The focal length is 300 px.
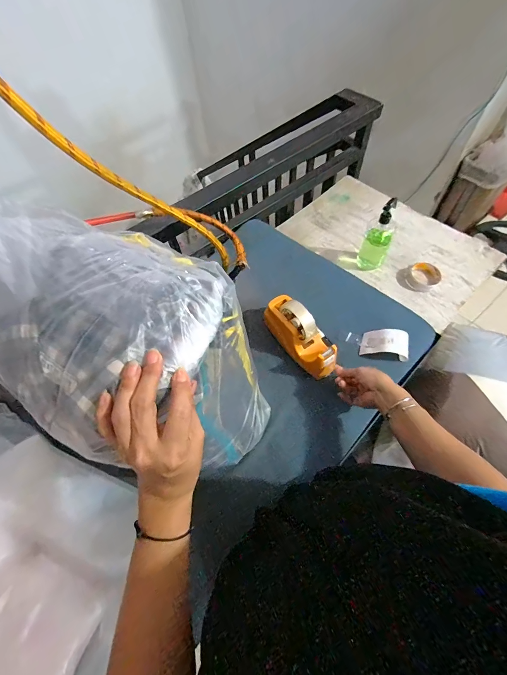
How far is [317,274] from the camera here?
2.569 feet

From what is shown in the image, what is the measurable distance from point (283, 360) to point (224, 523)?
34.1 centimetres

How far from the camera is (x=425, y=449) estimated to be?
0.430 m

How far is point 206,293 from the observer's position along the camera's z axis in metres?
0.293

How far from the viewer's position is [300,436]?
23.08 inches

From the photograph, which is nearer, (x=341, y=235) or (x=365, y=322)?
(x=365, y=322)

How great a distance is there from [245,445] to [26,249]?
0.440 meters

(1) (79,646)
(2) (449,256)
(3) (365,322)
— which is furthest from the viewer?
(2) (449,256)

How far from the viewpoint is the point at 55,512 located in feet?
1.630

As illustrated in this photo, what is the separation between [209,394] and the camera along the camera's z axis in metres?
0.320

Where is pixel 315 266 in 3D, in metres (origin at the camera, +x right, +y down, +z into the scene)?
(0.165, -0.189, 0.788)

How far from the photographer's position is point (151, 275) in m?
0.294

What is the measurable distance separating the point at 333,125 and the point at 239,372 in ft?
3.403

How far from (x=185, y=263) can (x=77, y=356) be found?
144mm

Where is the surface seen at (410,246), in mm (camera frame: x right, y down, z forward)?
(473, -273, 892)

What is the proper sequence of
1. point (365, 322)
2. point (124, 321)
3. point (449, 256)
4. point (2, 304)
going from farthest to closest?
point (449, 256), point (365, 322), point (2, 304), point (124, 321)

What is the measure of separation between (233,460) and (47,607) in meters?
0.318

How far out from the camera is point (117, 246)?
33.8 centimetres

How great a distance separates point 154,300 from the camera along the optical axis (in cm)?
27.9

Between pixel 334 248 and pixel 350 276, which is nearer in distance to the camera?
pixel 350 276

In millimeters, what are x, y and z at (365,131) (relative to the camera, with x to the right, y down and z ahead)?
(378, -692, 995)

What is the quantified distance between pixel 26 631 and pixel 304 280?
0.804 m

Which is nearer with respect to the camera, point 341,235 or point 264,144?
point 341,235
